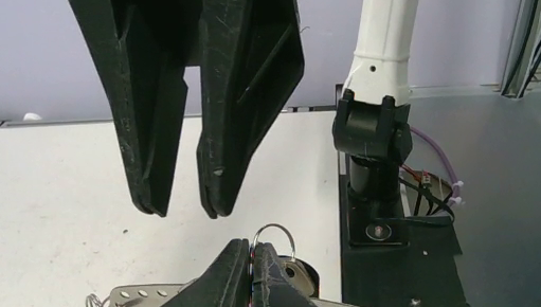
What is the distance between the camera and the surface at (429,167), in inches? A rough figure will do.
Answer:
approx. 26 inches
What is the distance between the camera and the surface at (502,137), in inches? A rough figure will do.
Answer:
approx. 28 inches
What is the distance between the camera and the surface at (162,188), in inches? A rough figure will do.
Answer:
approx. 7 inches
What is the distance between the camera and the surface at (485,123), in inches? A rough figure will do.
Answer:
approx. 29 inches
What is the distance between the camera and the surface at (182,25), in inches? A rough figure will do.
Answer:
approx. 8 inches
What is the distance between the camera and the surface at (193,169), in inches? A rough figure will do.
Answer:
approx. 28 inches
